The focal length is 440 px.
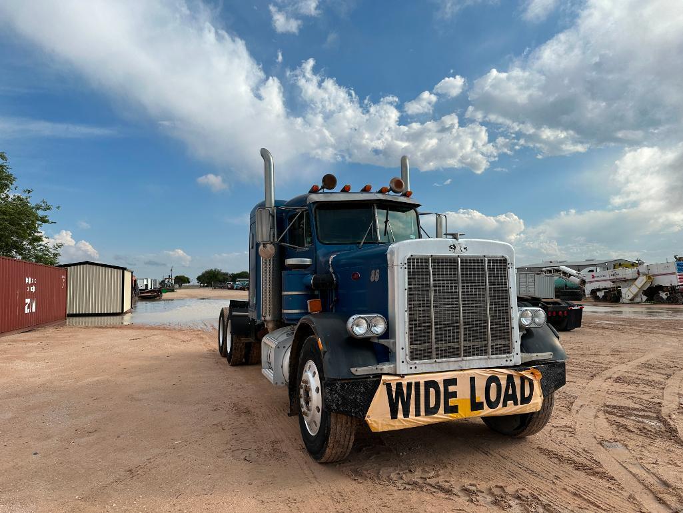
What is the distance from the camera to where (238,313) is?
8.12 meters

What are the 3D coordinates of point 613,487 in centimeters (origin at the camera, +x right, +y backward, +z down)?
(206, -331, 175)

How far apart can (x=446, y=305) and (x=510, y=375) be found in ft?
2.67

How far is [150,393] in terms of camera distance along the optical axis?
6.29 meters

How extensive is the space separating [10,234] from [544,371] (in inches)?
1171

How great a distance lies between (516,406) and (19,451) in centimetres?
462

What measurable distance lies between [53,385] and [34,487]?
4.03 m

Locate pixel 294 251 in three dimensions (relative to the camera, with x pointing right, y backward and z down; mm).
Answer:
(-587, -5500, -67)

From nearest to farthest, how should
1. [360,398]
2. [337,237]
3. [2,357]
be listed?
[360,398], [337,237], [2,357]

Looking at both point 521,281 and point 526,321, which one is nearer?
point 526,321

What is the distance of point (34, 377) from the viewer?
24.4 feet

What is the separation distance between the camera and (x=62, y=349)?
10641 mm

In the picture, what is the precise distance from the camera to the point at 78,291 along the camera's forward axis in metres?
23.0

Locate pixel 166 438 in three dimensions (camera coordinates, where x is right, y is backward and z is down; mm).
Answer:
(-1788, -4461, 1856)

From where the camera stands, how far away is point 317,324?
3.84 meters

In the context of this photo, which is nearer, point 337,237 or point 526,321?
point 526,321

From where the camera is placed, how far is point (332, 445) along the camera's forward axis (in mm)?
3621

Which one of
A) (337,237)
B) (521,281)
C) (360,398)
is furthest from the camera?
(521,281)

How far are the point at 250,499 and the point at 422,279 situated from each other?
2147 millimetres

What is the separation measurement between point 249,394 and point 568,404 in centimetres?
427

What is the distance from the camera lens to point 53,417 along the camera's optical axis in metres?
5.17

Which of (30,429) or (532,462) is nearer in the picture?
(532,462)

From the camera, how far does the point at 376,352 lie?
3824mm
